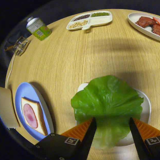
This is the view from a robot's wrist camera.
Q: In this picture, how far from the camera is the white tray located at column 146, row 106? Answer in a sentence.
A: The distance from the camera to the white tray located at column 146, row 106 is 4.3 inches.
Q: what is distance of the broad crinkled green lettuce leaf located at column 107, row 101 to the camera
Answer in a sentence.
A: Measured from the camera, the broad crinkled green lettuce leaf located at column 107, row 101 is 4.8 inches away.
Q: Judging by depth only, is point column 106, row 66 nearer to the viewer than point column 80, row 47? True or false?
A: true
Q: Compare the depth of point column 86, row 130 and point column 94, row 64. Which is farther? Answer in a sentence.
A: From the camera's viewpoint, the farther of point column 86, row 130 and point column 94, row 64 is point column 94, row 64.
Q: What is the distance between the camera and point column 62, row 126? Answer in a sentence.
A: Point column 62, row 126 lies at roughly 7.1 inches from the camera.
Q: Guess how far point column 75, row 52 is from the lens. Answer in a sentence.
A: The distance between the lens and point column 75, row 52 is 8.3 inches.
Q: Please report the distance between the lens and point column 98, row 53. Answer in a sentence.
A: Seen from the camera, point column 98, row 53 lies at a depth of 7.2 inches.
